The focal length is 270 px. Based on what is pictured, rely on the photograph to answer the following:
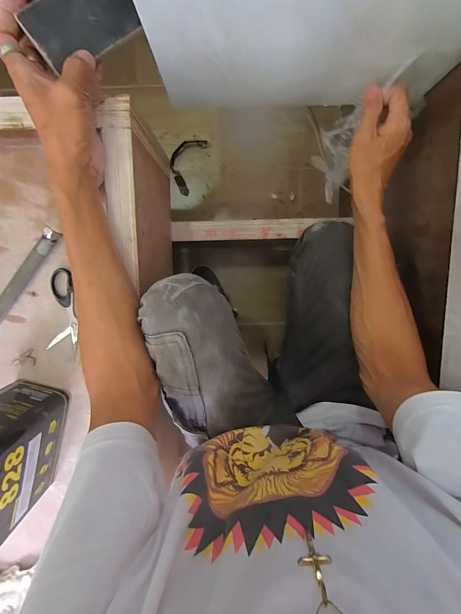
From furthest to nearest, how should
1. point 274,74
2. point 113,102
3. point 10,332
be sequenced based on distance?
point 10,332
point 274,74
point 113,102

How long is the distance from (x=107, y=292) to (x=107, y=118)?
0.20m

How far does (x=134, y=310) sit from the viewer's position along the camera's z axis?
0.31 m

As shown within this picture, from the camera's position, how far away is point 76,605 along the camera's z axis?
0.519 ft

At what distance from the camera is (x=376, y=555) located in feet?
0.57

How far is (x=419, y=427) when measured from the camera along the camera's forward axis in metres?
0.26

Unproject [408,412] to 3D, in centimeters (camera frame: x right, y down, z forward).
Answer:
(18.4, 10.9, 28.4)

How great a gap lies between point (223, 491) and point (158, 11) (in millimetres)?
470

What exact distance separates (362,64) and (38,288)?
504 mm

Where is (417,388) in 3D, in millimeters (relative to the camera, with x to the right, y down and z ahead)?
(217, 95, 320)

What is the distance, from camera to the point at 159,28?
275mm

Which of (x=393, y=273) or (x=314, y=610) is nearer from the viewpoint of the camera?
(x=314, y=610)

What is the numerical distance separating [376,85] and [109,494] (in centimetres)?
51.7

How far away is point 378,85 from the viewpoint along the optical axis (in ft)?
1.12

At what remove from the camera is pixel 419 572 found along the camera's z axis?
15.8 centimetres

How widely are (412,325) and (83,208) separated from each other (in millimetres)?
413

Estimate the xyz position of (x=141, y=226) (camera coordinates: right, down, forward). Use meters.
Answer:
(-0.115, -0.105, 0.356)

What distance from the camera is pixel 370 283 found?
36.7 cm

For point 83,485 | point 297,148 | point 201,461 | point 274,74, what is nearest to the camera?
point 83,485

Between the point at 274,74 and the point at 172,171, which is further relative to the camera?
the point at 172,171

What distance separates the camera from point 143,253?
1.185 ft

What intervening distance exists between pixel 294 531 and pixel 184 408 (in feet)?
0.53

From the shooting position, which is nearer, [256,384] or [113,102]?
[113,102]
